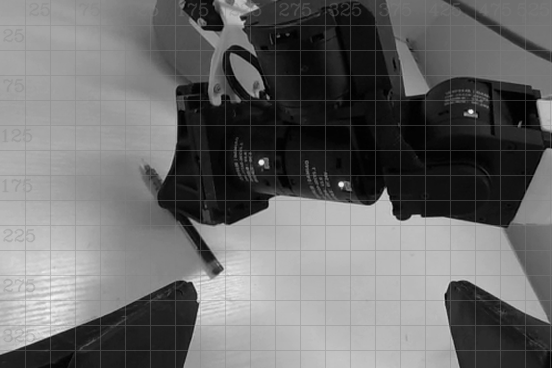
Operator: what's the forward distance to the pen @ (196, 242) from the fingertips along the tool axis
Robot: 15.4 cm
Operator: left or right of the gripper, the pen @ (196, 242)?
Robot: left
